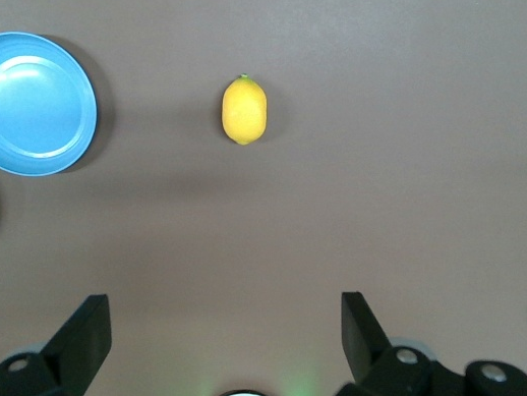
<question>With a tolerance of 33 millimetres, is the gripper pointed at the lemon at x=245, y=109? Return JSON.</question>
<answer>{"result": false}</answer>
